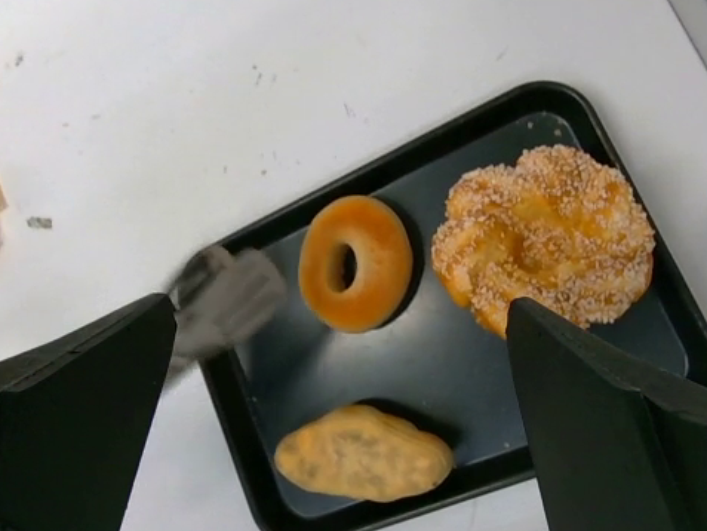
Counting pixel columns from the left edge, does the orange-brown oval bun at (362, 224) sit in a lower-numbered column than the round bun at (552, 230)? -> yes
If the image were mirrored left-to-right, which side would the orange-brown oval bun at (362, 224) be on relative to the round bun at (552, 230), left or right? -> right
